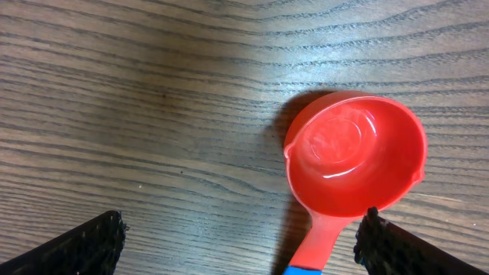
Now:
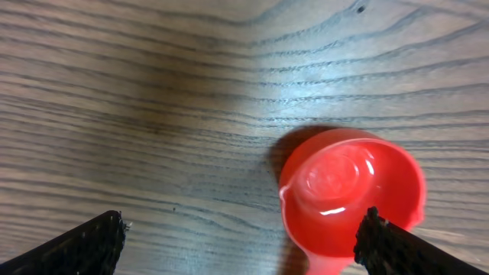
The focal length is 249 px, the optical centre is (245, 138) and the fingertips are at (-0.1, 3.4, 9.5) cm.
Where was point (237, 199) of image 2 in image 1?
[242, 163]
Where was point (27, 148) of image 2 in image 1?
[39, 111]
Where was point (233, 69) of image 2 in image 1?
[240, 33]
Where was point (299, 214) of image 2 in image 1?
[304, 176]
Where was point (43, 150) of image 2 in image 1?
[55, 114]
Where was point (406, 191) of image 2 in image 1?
[408, 151]
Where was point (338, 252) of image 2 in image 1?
[341, 212]
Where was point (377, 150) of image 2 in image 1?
[380, 109]
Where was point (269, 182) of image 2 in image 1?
[274, 146]
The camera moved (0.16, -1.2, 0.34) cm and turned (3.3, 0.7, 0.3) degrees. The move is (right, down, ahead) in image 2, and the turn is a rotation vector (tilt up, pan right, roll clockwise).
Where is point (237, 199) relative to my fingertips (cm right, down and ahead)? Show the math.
Same point in image 1: (242, 163)
Lens distortion: small
Corrected for the turn = (242, 163) rotated by (-3.3, -0.7, -0.3) degrees = (239, 178)
Shift in y = 178 - 199 = -21 px
Pixels from centre = 178 - 138 = 40 px
Depth = (focal length * move down - pixels from centre * move ahead) / shift = (249 * (-1.2) - 40 * 0.34) / (-21) = (-298.8 - 13.6) / (-21) = -312.4 / (-21) = 14.9 cm
Right of the camera = (x - centre x) * depth / focal length = (237 - 245) * 14.9 / 249 = -0.5 cm
Down from the camera = (y - centre y) * depth / focal length = (199 - 138) * 14.9 / 249 = 3.7 cm
Offset = (right, down, depth) - fingertips = (-0.5, 3.7, 14.9) - (-0.1, 3.4, 9.5) = (-0.4, 0.3, 5.4) cm
Would the fingertips close on that exact spot? no
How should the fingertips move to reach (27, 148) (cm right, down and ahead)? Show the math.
Same point in image 1: (39, 111)
Lens distortion: small
Corrected for the turn = (39, 111) rotated by (-3.3, -0.7, -0.3) degrees = (35, 126)
Shift in y = 126 - 148 = -22 px
Pixels from centre = 126 - 138 = -12 px
Depth = (focal length * move down - pixels from centre * move ahead) / shift = (249 * (-1.2) - (-12) * 0.34) / (-22) = (-298.8 - (-4.08)) / (-22) = -294.72 / (-22) = 13.4 cm
Right of the camera ~ -11.9 cm
Down from the camera ~ 0.6 cm
Offset = (right, down, depth) - fingertips = (-11.9, 0.6, 13.4) - (-0.1, 3.4, 9.5) = (-11.8, -2.8, 3.9) cm
Would the fingertips close on that exact spot? no
